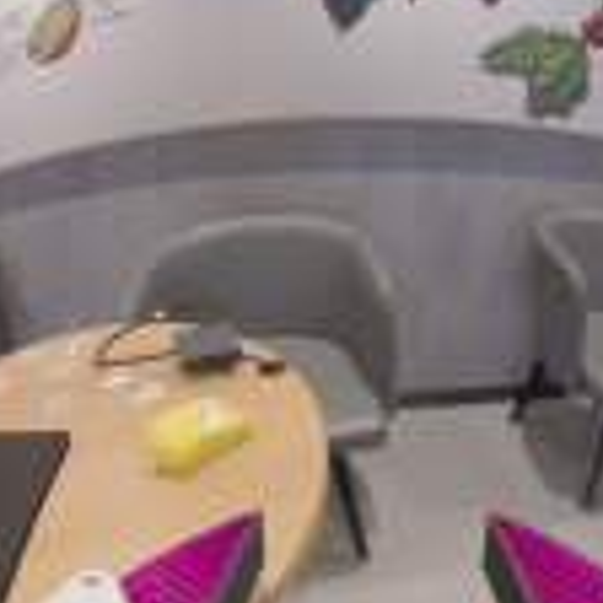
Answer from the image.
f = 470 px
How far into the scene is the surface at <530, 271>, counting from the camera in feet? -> 5.0
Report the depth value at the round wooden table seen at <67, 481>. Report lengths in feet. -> 1.2
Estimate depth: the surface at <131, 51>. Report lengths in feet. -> 4.0
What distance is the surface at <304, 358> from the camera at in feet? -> 3.9
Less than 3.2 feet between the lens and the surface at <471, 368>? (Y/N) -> N
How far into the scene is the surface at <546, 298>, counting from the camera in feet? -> 4.0
